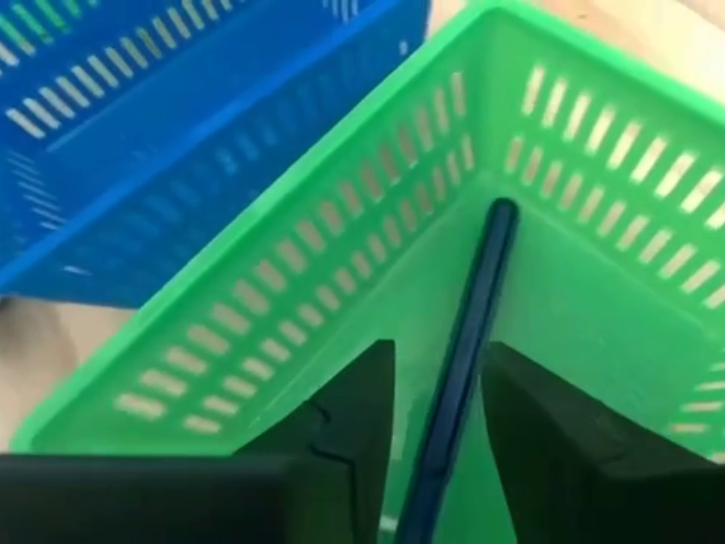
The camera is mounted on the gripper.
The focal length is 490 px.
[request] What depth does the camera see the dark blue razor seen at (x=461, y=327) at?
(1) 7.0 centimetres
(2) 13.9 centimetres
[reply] (2)
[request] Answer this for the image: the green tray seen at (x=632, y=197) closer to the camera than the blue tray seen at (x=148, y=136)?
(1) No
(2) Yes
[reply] (2)
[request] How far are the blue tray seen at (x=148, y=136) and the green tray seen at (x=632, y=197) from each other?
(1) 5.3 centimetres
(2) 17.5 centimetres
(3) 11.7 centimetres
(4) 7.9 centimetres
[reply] (2)
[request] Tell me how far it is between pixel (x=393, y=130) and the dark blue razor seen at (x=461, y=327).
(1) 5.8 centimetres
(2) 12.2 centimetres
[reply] (1)
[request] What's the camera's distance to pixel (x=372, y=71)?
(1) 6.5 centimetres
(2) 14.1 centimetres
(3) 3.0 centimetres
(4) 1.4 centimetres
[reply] (2)
